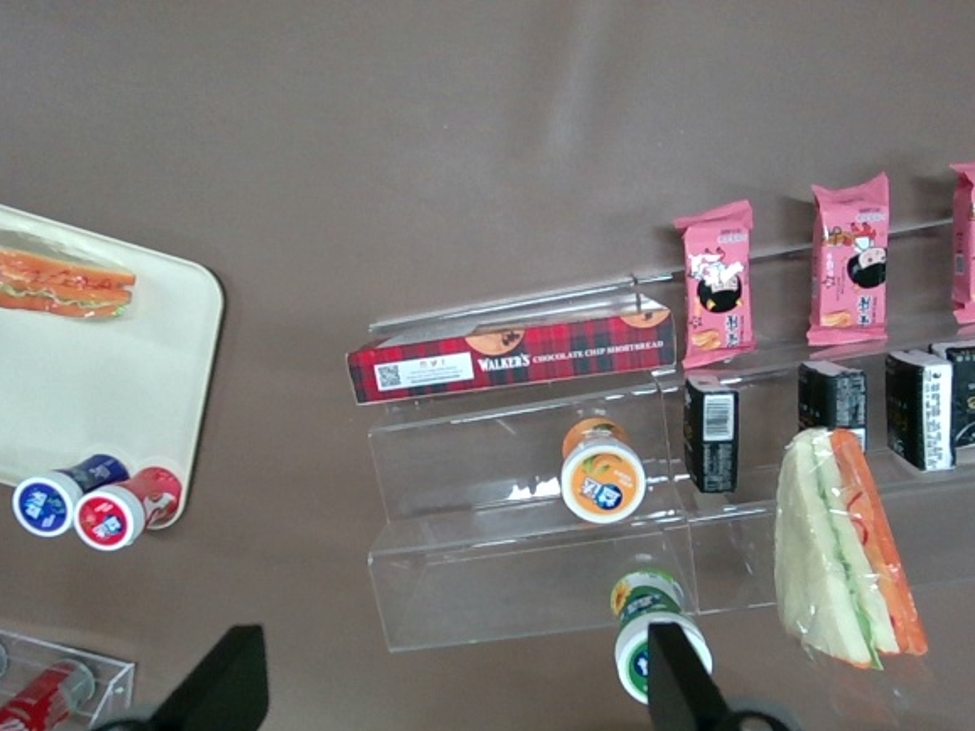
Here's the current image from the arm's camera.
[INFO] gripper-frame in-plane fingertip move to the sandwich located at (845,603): right 201 millimetres; down 83 millimetres
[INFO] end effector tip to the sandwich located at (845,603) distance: 295 millimetres
